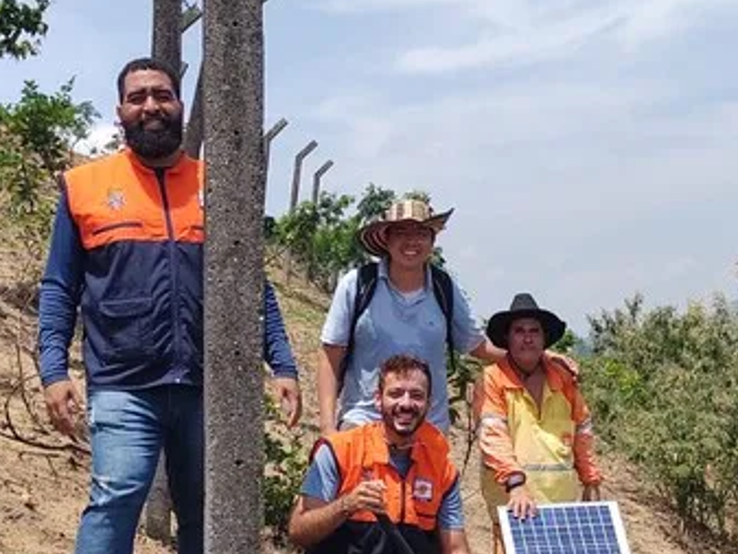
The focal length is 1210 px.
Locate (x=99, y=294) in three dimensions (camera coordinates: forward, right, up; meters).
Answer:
(3.82, -0.83, -0.06)

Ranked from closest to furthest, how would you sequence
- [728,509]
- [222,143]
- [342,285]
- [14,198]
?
[222,143]
[342,285]
[14,198]
[728,509]

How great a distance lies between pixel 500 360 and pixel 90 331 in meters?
1.73

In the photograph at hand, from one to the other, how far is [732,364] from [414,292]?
23.1 feet

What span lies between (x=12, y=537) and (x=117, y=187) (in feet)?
5.86

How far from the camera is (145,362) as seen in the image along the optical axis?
3.80 m

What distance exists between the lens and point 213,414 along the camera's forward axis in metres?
2.68

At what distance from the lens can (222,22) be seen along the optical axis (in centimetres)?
265

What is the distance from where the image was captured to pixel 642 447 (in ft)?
36.3

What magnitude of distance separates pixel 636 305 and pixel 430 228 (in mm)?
9025

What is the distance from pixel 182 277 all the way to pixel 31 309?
4.53 metres

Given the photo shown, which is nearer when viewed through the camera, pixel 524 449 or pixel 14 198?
pixel 524 449

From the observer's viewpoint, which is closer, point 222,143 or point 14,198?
point 222,143

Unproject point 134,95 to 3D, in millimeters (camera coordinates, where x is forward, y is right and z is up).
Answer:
(3871, -721, 552)

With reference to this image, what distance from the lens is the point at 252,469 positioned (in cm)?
267

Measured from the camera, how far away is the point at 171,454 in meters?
3.95

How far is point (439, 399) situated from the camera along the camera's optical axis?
5005 millimetres

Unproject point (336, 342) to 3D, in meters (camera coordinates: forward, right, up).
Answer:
(4.58, -0.12, -0.25)

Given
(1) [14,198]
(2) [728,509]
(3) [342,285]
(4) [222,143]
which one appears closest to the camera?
(4) [222,143]

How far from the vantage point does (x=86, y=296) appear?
3.86 metres

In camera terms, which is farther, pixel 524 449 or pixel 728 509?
pixel 728 509

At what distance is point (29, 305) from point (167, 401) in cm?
448

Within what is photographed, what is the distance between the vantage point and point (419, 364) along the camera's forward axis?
4.18m
